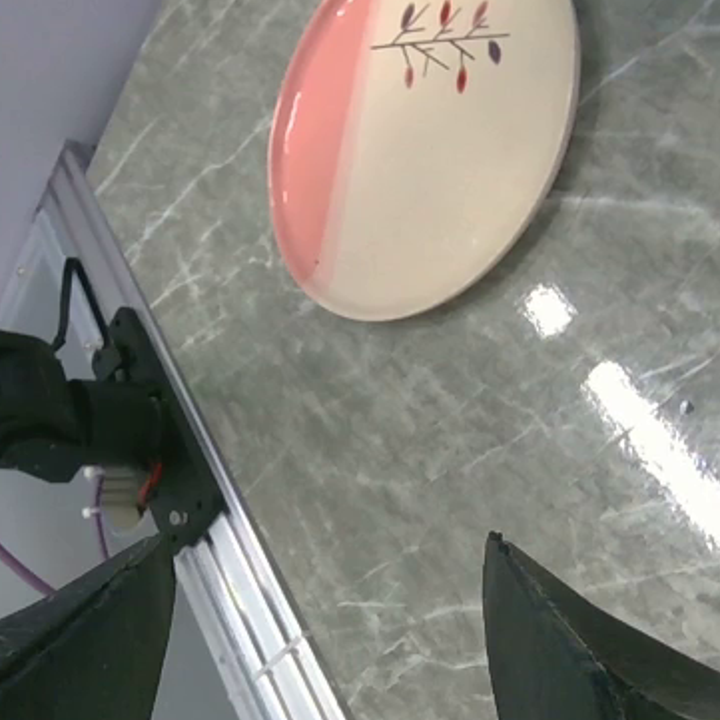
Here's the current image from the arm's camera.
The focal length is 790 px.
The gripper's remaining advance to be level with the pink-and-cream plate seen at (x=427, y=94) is 0.325 meters.
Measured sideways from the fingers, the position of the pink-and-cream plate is 0.042 meters to the right.
